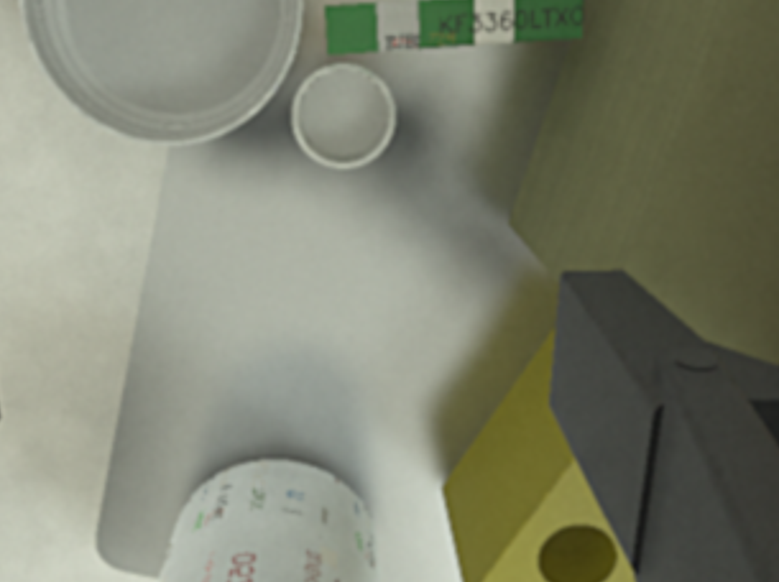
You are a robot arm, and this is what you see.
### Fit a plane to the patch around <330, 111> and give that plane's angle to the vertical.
90°

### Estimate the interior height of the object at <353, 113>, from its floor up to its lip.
10 mm

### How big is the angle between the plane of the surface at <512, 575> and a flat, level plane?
0°

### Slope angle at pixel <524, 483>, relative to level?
90°

